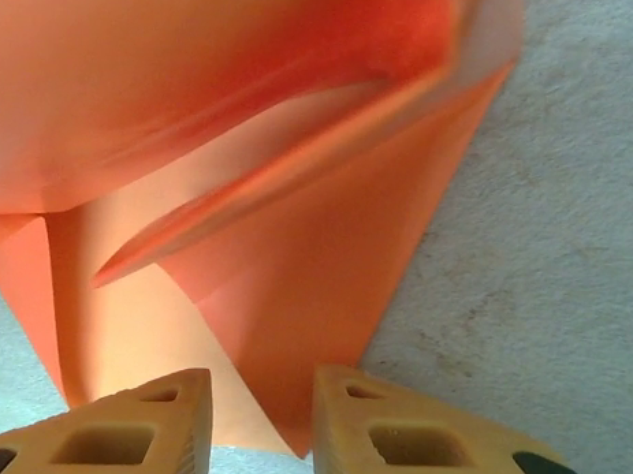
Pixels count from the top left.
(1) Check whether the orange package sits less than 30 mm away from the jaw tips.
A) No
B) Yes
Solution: A)
